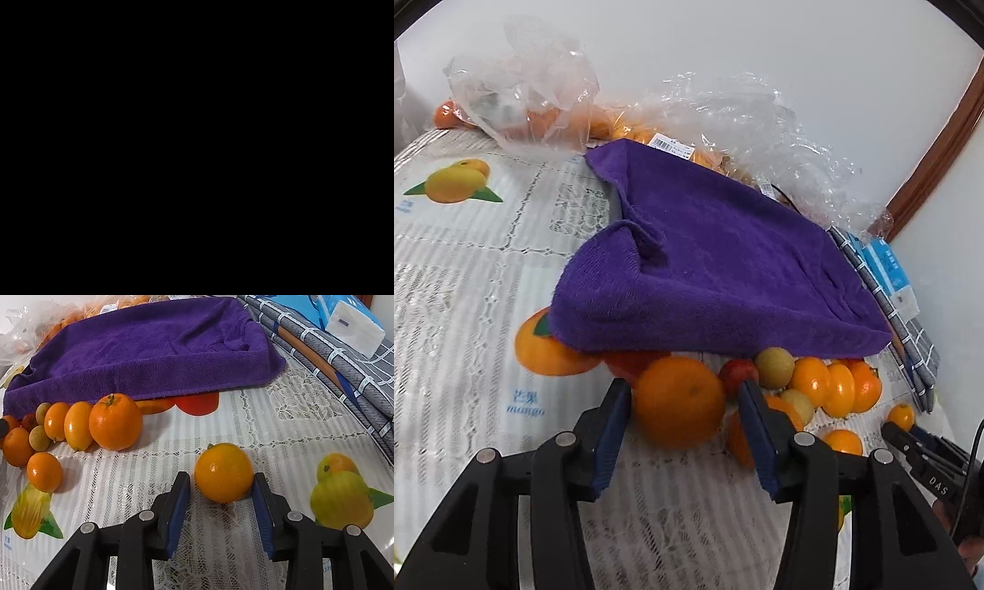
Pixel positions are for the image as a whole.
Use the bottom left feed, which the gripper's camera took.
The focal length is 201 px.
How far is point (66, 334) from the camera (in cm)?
26.1
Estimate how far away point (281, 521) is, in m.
0.073
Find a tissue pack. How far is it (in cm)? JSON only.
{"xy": [350, 320], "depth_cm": 19.8}
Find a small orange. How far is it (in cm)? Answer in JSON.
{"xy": [224, 473], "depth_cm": 10.2}
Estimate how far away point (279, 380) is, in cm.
19.3
